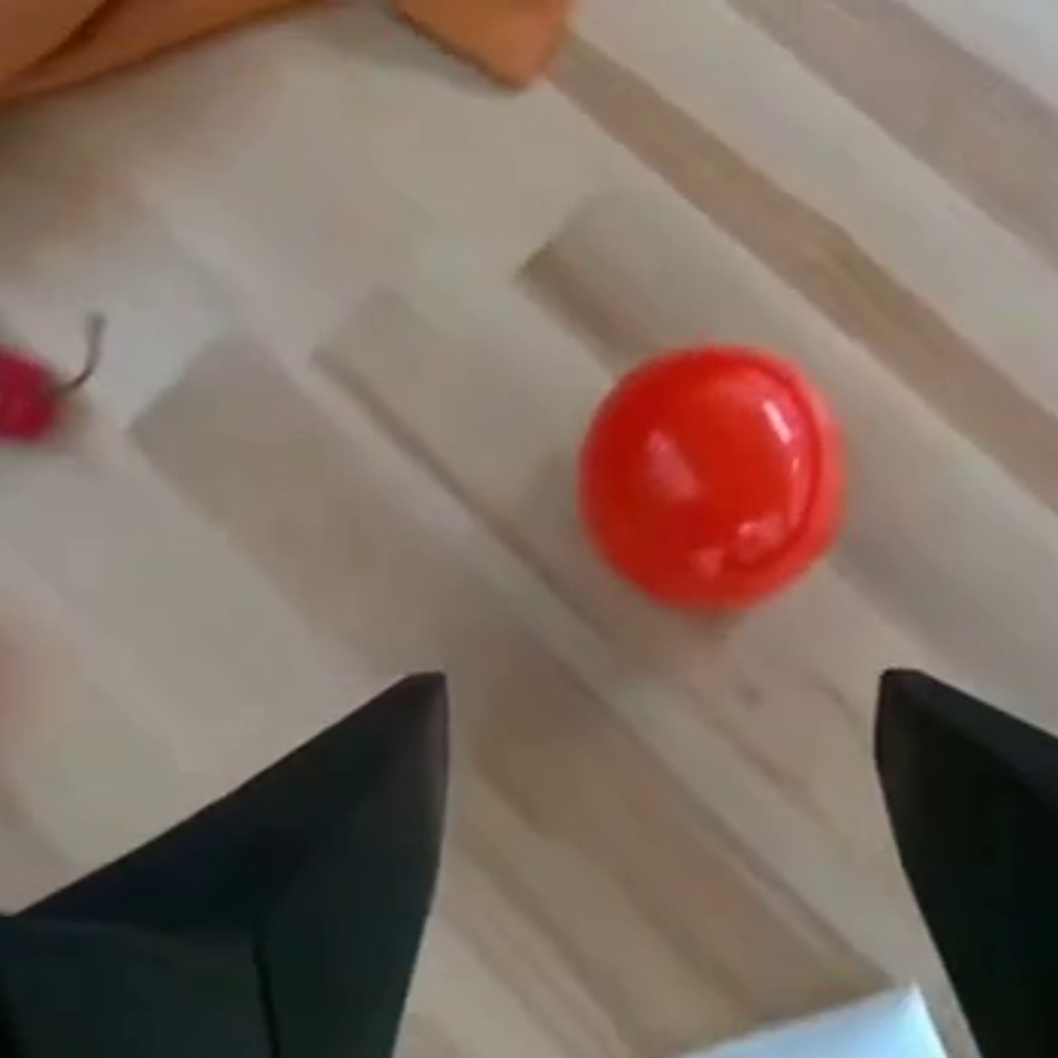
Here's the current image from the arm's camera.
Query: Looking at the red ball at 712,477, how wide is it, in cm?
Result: 5.2 centimeters
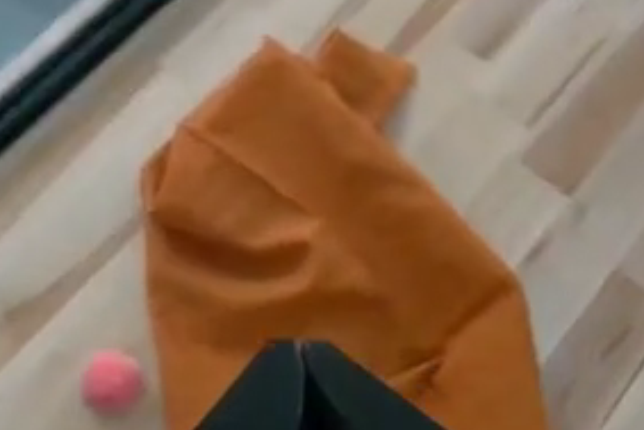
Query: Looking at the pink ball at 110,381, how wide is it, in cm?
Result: 3.4 centimeters
